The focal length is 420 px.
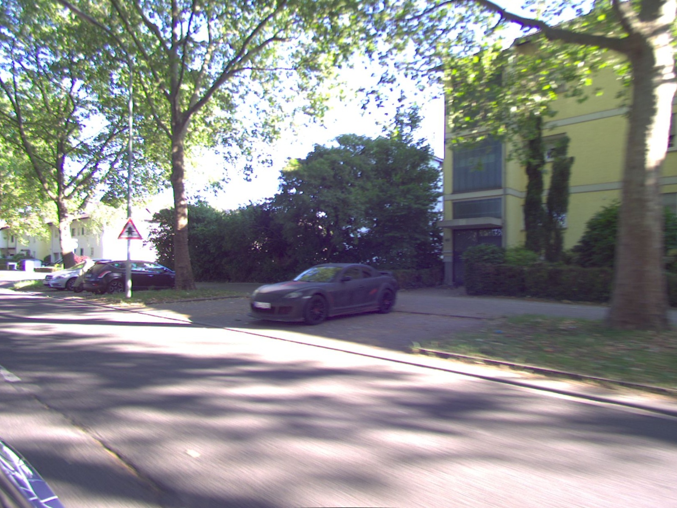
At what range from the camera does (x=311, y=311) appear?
29.6ft

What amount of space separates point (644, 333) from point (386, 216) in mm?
11437

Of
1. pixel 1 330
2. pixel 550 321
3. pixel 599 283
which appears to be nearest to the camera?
pixel 550 321

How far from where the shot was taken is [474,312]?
424 inches

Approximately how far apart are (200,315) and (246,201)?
1294cm

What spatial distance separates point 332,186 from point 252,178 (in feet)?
14.3

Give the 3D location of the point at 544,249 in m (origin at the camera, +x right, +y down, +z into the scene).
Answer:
(6.77, -0.14, 13.66)

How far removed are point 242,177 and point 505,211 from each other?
12105 mm

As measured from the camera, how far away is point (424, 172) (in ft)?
67.1

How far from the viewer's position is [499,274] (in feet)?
44.4

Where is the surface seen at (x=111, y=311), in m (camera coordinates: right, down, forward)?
(-6.74, 1.66, 12.76)

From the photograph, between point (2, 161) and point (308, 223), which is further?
point (2, 161)

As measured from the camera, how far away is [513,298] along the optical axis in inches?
525

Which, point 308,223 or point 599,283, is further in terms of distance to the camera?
point 308,223

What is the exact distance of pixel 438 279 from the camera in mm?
18956

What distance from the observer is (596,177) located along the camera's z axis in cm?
1620

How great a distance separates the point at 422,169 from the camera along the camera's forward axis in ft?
73.0

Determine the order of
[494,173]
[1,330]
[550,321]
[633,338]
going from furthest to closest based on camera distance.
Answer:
[494,173], [1,330], [550,321], [633,338]

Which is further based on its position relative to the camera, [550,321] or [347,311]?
[347,311]

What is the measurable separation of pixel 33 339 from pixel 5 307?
7.55 m

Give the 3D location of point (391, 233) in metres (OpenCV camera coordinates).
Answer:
(2.16, -0.82, 16.99)

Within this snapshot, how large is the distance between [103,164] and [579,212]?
26339mm

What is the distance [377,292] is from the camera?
1078cm
